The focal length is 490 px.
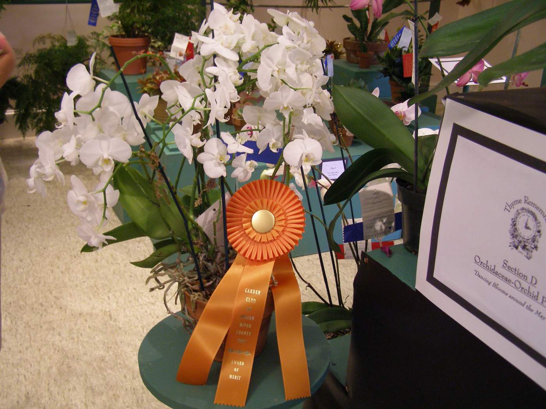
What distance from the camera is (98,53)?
339cm

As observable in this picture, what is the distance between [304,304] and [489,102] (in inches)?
28.1

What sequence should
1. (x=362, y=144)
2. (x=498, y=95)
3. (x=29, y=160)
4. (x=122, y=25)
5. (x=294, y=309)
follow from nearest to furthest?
(x=498, y=95) < (x=294, y=309) < (x=362, y=144) < (x=122, y=25) < (x=29, y=160)

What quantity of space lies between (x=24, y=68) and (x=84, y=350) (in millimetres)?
2646

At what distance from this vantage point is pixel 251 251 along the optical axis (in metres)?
0.78

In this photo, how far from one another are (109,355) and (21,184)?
1.83m

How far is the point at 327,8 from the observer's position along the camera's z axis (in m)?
4.02

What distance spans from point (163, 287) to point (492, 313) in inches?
19.8

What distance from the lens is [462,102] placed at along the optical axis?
0.59 metres

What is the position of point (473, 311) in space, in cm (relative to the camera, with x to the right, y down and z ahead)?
(25, 13, 61)

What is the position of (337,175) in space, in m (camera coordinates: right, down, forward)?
(0.26, -0.12, 1.96)

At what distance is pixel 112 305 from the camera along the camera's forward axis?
7.11 feet

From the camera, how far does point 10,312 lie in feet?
6.95

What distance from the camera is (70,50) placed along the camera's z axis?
349 cm

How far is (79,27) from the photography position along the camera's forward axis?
389cm

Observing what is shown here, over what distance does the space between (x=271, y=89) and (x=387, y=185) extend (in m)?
0.32

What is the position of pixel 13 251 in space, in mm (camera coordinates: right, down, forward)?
(-1341, 241, 2549)

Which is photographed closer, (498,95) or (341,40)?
(498,95)

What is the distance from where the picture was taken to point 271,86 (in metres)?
0.74

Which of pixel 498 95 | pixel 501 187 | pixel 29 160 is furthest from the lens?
pixel 29 160

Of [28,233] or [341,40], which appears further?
[341,40]

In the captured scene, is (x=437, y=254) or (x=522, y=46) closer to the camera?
(x=437, y=254)

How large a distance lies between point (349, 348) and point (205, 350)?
1.15 feet
